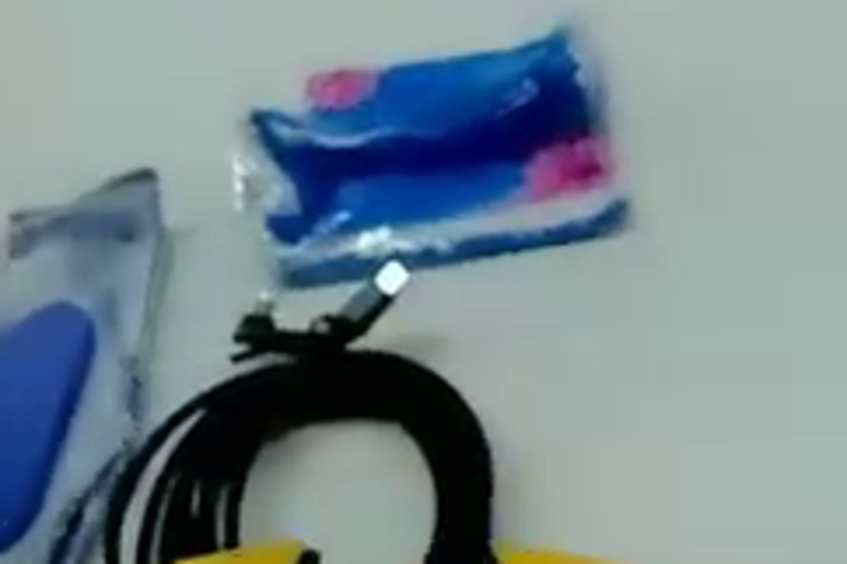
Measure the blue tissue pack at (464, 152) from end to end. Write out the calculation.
Physical size ≈ 13.6 cm
Edge pixels: (242, 193), (603, 128)
Size in the image = √((603 - 242)² + (193 - 128)²) = 367 px
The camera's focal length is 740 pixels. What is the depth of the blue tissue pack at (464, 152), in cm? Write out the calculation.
Distance from the camera = focal length · physical size / size in the image = 740 · 13.6 / 367 = 27.4 cm
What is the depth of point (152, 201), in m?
0.30
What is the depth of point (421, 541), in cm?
18.0
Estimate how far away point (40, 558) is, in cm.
20.4
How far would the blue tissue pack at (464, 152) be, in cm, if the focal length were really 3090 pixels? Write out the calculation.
Distance from the camera = focal length · physical size / size in the image = 3090 · 13.6 / 367 = 114.5 cm
